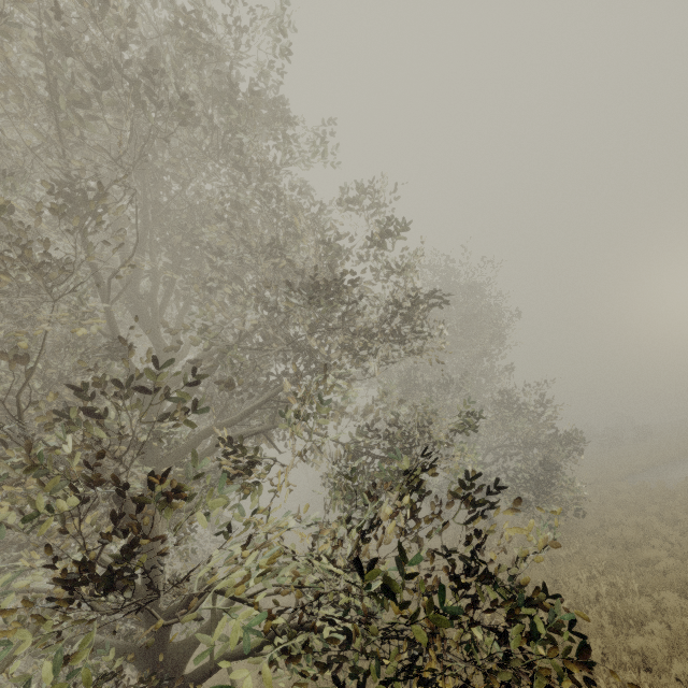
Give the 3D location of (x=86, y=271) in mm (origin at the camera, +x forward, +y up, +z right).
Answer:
(7332, 1547, -5488)

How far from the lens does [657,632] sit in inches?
299

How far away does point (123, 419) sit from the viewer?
638cm

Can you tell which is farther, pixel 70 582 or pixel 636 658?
pixel 636 658

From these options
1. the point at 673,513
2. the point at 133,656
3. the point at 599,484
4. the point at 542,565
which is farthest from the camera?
the point at 599,484

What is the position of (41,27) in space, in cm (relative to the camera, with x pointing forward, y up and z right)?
(418, 384, -367)

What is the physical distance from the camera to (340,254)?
819 centimetres

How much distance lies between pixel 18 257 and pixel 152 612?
4077 millimetres

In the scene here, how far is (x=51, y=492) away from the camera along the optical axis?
2824 mm

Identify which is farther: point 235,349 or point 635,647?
point 635,647

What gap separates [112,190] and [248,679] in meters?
9.02

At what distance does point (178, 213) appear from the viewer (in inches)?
312

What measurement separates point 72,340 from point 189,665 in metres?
12.3

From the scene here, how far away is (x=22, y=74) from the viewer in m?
4.99

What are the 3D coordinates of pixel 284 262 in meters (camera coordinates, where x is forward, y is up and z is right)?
(7.30, 1.72, -1.27)

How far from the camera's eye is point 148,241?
7.92m

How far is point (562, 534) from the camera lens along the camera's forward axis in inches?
609

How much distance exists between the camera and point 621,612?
27.5 feet

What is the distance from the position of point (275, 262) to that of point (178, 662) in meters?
7.25

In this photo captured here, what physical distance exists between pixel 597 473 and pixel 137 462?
32200 mm

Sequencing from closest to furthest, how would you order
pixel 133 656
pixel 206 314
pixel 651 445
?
1. pixel 133 656
2. pixel 206 314
3. pixel 651 445

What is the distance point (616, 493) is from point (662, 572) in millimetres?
10837

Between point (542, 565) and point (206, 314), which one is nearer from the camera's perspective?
point (206, 314)
